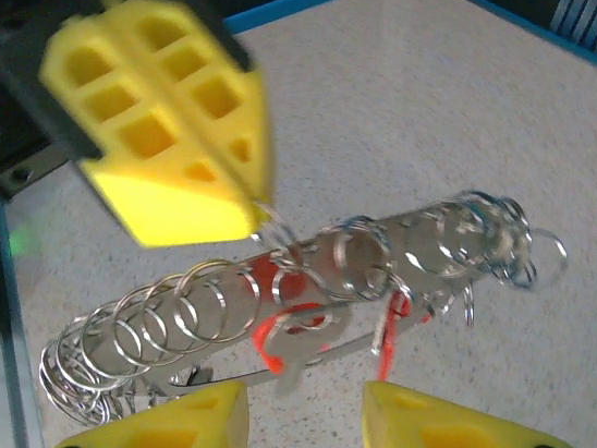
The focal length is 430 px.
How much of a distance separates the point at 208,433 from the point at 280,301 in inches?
1.94

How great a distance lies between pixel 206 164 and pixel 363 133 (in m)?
0.417

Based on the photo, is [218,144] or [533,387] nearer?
[218,144]

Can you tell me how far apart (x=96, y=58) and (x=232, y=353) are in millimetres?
275

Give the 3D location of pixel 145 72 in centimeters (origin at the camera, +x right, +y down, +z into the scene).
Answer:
(-3.7, -3.6, 10.4)

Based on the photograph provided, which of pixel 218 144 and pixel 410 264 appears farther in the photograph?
pixel 410 264

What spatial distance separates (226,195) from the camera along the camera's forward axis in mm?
96

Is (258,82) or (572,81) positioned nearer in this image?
(258,82)

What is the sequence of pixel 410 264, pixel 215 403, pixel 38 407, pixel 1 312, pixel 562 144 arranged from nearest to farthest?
pixel 215 403
pixel 410 264
pixel 38 407
pixel 1 312
pixel 562 144

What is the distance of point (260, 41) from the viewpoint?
642mm

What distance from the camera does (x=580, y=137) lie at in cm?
46.4

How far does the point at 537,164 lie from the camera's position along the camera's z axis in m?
0.444

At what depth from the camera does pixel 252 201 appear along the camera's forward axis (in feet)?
0.325

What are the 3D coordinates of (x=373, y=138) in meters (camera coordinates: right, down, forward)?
(0.084, -0.096, 0.487)

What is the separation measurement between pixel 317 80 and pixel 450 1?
0.946 ft

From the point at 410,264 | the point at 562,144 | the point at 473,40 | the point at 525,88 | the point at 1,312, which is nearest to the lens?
the point at 410,264

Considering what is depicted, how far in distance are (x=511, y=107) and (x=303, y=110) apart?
0.806 ft

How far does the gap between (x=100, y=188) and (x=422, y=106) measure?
1.580 ft

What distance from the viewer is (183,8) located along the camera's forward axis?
0.366ft

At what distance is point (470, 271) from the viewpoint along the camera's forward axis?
128mm

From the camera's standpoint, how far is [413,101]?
0.525m

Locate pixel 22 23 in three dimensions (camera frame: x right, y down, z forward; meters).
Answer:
(-0.069, -0.050, 0.108)

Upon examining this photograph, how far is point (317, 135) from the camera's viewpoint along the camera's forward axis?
1.633 ft
